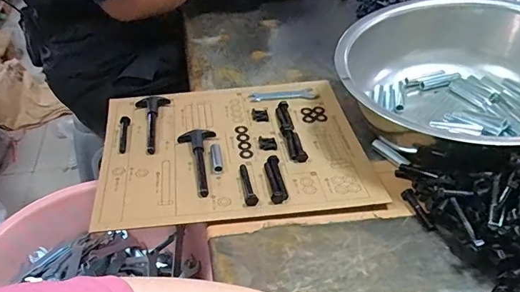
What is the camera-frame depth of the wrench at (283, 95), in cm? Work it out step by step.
Edges: (248, 97), (318, 94)
Real span across the line of sight ≈ 12.0 cm
Apparent span = √((318 − 248)² + (97 − 94)²) = 70 px
Focal length ≈ 410 px
Depth = focal length × real span / apparent span = 410 × 12.0 / 70 = 70.3 cm
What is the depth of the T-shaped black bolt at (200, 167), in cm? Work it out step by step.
Edges: (208, 129), (200, 196)
Real span across the line of sight ≈ 9.4 cm
Apparent span = √((208 − 200)² + (196 − 129)²) = 67 px
Depth = focal length × real span / apparent span = 410 × 9.4 / 67 = 57.5 cm
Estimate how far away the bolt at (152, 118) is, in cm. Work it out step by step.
Edges: (165, 97), (148, 153)
Real span across the line of sight ≈ 9.3 cm
Apparent span = √((165 − 148)² + (153 − 97)²) = 59 px
Depth = focal length × real span / apparent span = 410 × 9.3 / 59 = 64.6 cm
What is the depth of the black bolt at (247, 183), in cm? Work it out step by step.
Edges: (239, 166), (254, 206)
Real span across the line of sight ≈ 5.6 cm
Apparent span = √((254 − 239)² + (206 − 166)²) = 43 px
Depth = focal length × real span / apparent span = 410 × 5.6 / 43 = 53.4 cm
